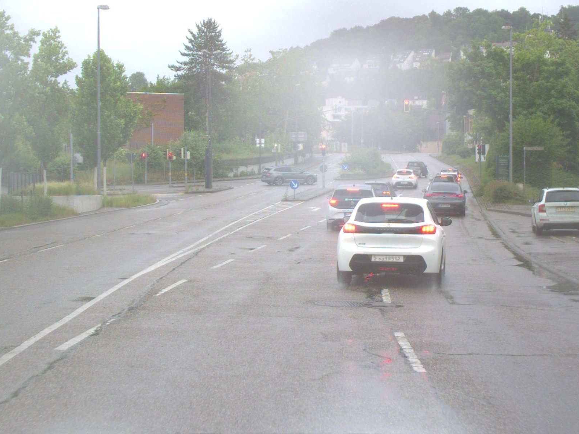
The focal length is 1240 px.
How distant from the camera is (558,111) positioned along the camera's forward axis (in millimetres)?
79339

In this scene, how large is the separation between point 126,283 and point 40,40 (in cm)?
2690

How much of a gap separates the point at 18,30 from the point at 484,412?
3764 centimetres

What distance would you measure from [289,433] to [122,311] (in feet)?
24.7

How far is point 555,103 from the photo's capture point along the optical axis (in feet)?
261

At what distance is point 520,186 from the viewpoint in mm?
64661

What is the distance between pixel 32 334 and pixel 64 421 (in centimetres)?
479

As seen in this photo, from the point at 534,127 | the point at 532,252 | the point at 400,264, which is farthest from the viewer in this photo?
the point at 534,127

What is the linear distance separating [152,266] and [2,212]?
635 inches

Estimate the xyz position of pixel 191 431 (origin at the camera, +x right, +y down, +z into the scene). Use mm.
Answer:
(-614, 1332, 7755)

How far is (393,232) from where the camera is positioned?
1920 centimetres

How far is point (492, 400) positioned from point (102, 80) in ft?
179

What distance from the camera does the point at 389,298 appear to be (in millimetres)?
17482

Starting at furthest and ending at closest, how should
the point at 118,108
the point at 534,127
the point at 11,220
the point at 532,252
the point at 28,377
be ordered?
the point at 534,127, the point at 118,108, the point at 11,220, the point at 532,252, the point at 28,377

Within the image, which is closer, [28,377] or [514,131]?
[28,377]

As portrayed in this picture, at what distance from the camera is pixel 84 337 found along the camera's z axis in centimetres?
1242

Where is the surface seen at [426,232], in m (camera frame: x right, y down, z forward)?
(2.12, 0.24, 19.19)

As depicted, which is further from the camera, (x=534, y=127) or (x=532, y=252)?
(x=534, y=127)

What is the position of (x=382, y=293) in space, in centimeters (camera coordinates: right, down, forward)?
(143, 117, 1909)

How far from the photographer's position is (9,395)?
9113 millimetres

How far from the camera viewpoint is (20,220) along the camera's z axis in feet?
132

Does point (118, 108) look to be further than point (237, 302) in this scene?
Yes

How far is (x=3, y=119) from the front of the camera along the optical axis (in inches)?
1711
